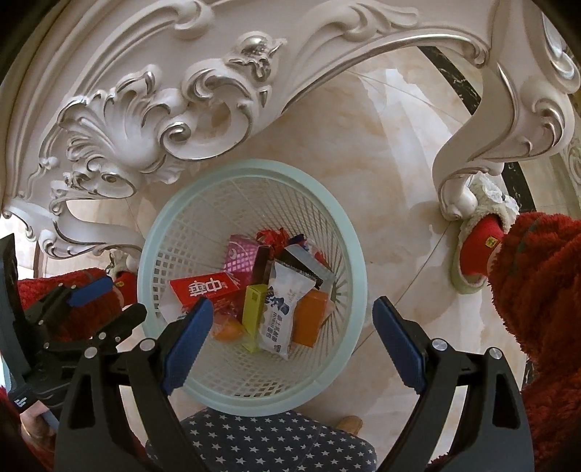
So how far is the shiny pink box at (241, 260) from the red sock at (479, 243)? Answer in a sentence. As the crow flies, the shiny pink box at (241, 260) to the red sock at (479, 243) is 36.5 cm.
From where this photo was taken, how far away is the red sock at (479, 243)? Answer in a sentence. From the viewpoint of this photo, the red sock at (479, 243) is 25.5 cm away.
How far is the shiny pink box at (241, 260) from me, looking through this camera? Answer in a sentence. The shiny pink box at (241, 260) is at a depth of 30.7 cm.
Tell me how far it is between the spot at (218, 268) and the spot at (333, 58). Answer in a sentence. The direct distance between the spot at (218, 268) and the spot at (333, 58) works out to 31.8 cm.
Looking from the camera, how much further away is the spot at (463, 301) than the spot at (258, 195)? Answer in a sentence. The depth gap between the spot at (258, 195) and the farther spot at (463, 301) is 6.2 cm.
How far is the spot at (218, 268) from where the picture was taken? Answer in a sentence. The photo places the spot at (218, 268) at a depth of 33.7 cm.
